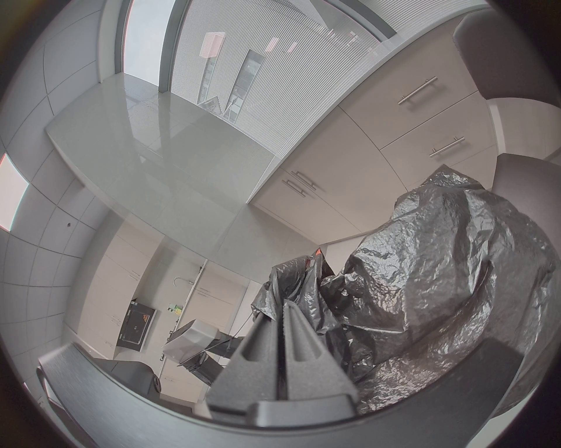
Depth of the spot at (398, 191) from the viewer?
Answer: 56 cm.
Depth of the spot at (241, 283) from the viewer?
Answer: 226 cm.
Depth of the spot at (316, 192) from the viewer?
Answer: 76 cm.
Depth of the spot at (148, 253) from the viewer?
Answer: 189 cm.
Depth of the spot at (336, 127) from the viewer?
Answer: 45 cm.
